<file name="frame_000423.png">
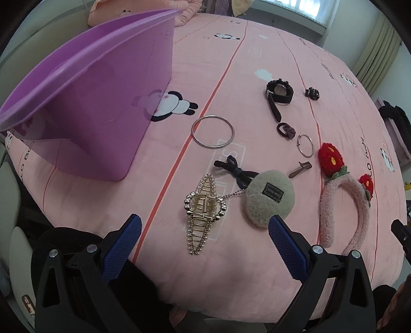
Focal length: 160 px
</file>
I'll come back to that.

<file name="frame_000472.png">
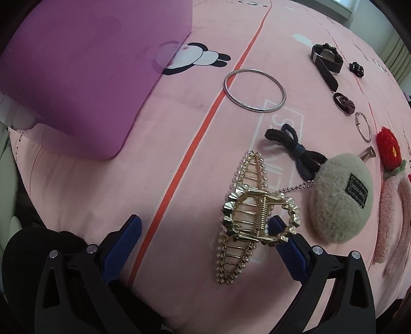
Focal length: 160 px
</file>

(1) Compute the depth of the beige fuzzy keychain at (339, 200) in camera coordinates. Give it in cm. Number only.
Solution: 7.8
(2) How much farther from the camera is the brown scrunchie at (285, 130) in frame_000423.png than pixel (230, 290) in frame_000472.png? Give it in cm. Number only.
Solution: 17.9
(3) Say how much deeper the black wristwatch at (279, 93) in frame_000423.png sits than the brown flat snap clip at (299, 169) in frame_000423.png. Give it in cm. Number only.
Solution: 8.5
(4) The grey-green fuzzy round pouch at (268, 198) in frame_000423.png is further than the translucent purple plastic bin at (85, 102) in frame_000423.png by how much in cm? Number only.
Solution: 8.5
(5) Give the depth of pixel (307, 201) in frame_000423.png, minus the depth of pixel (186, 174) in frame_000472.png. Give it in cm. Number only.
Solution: 8.9
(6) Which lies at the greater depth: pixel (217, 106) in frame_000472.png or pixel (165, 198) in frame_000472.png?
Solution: pixel (217, 106) in frame_000472.png
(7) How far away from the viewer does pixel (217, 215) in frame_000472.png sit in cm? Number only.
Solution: 11.5
